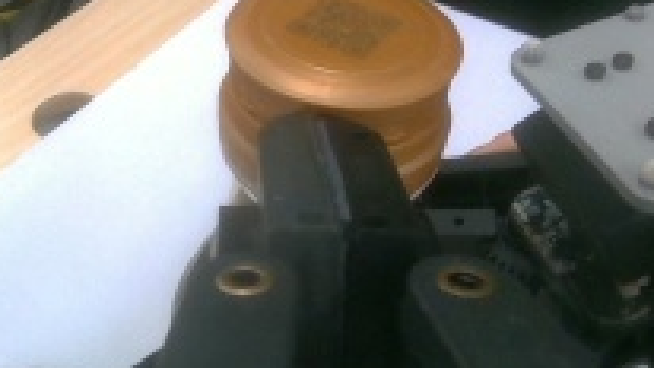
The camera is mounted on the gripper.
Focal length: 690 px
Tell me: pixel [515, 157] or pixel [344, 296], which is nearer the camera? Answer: pixel [344, 296]
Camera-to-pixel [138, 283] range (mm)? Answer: 357
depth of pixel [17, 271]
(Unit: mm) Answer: 351
